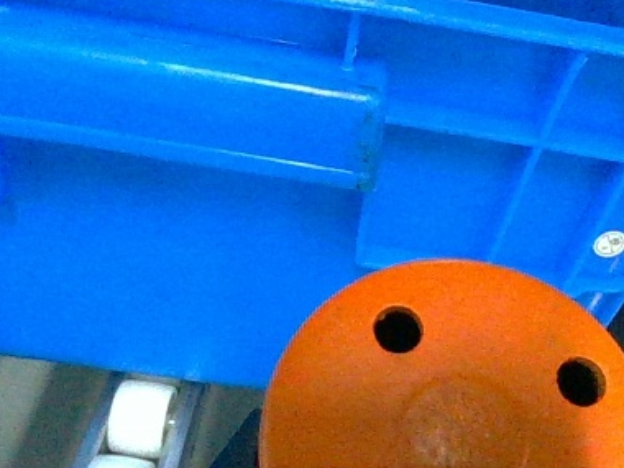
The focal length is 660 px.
How far away from the viewer does the orange cap at (460, 458) sit?
Answer: 0.07 m
how far away is point (107, 220) from the camera in this shot
Answer: 0.19 m
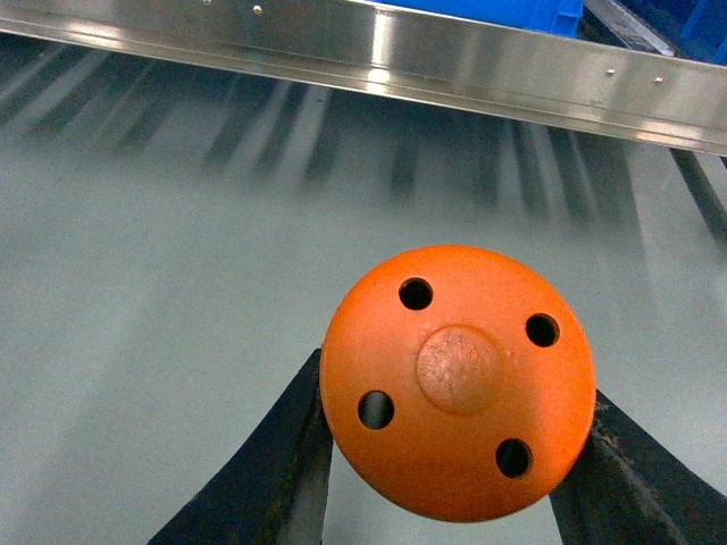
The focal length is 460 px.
How far away from the viewer does the orange cap at (457, 383) sit?
Answer: 0.07 m
how far away is point (541, 114) from the camera in this shot
Answer: 0.60 m
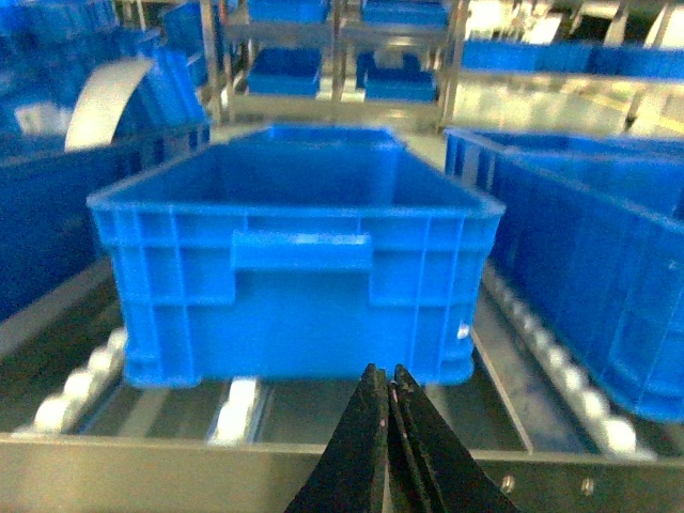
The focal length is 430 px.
How far away from the viewer does the crate at (300, 266) sit?
Answer: 0.31 m
how far away is point (141, 143) from the camera in this shot
Answer: 0.71 m
